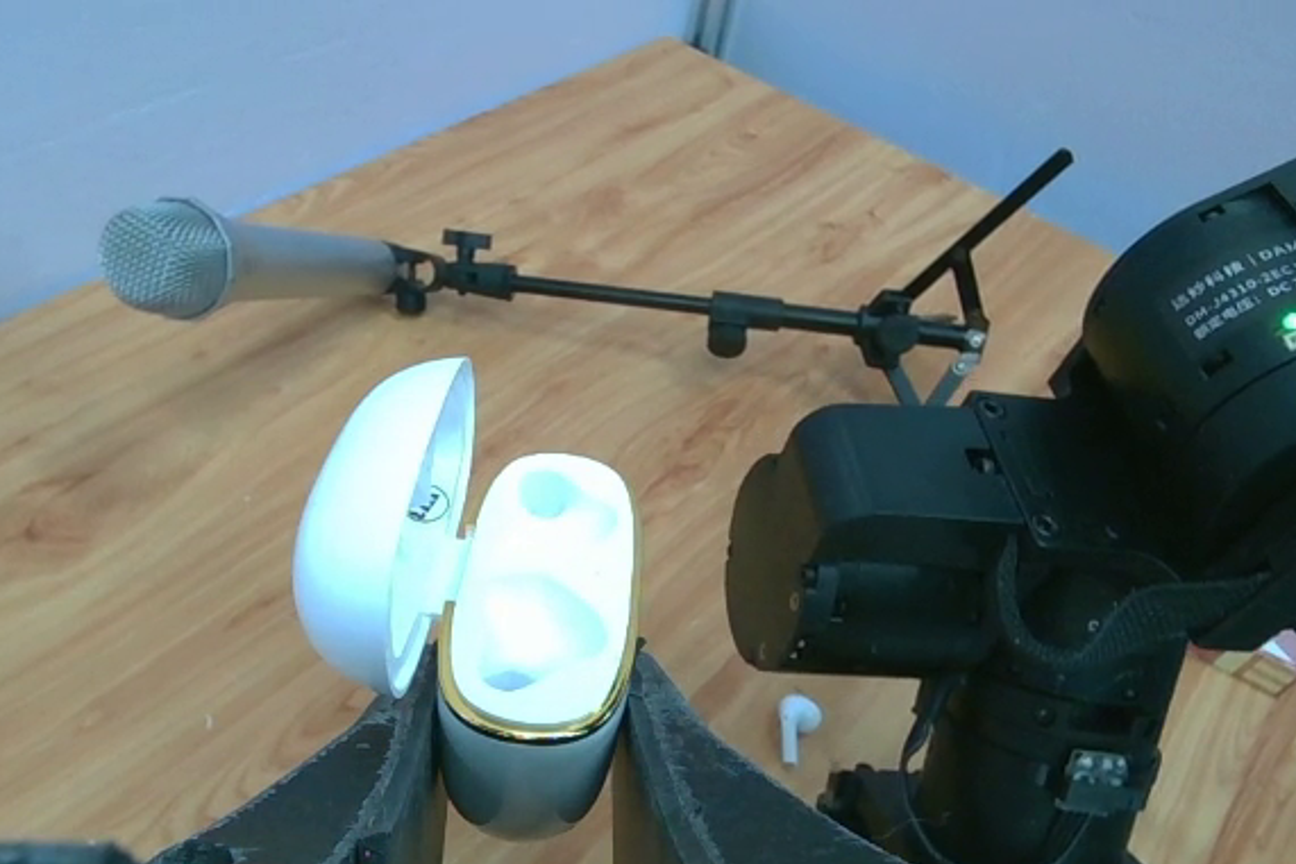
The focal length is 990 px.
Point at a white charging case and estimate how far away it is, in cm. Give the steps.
Location: (529, 583)
Opposite edges: (318, 476), (623, 709)
Size in pixels = sqrt((623 - 318)^2 + (709 - 476)^2) = 384 px
True size ≈ 4.3 cm
Depth = focal length * true size / size in pixels = 990 * 4.3 / 384 = 11.1 cm
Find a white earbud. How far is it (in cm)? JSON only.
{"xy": [797, 708], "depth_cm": 43.0}
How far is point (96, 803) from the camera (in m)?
0.39
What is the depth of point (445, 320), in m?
0.59
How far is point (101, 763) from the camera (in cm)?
39.8
